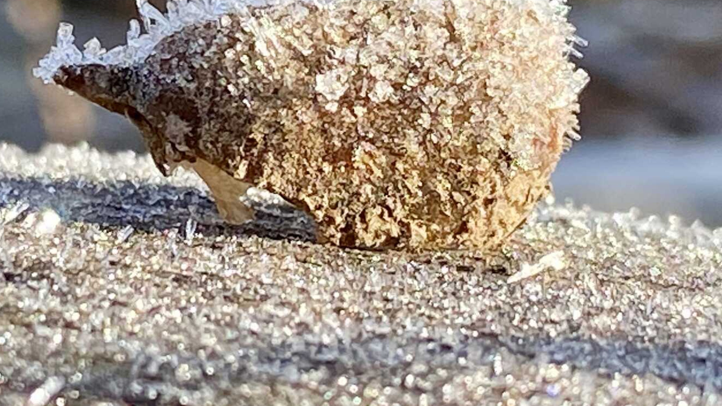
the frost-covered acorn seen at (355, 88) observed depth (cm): 8
